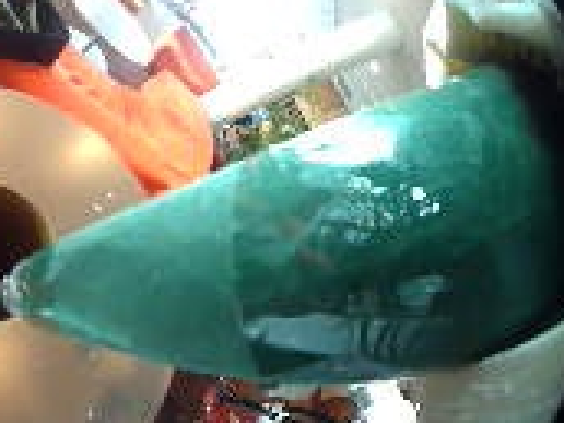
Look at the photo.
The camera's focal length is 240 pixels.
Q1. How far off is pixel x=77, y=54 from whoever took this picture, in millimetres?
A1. 872 millimetres

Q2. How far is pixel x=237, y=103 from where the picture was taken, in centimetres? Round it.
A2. 296 centimetres

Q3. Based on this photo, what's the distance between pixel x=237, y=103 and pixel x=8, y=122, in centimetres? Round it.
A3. 295 centimetres

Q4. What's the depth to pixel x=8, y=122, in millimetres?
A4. 262 millimetres

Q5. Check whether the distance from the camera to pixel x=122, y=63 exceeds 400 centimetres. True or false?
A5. false

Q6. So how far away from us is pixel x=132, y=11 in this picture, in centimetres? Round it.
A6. 201 centimetres

